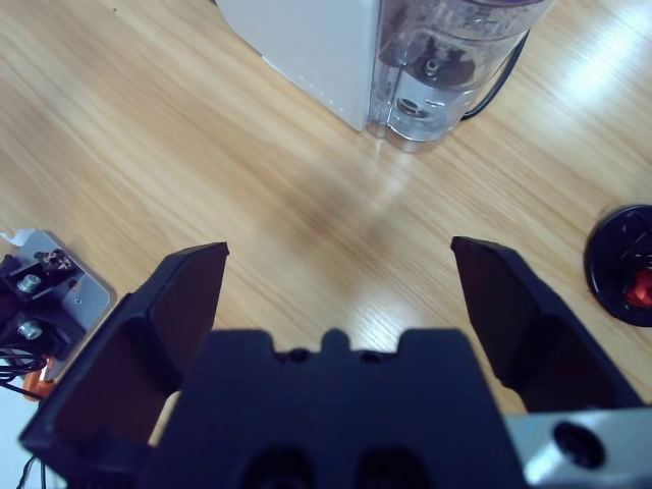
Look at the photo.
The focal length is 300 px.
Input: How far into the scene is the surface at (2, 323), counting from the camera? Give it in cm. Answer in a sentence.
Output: The camera's distance to the surface at (2, 323) comes out to 24.0 cm.
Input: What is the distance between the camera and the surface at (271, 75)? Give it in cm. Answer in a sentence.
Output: The camera sees the surface at (271, 75) at a depth of 30.0 cm.
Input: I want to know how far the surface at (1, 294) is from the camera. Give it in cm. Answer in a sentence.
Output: The camera's distance to the surface at (1, 294) comes out to 24.3 cm.
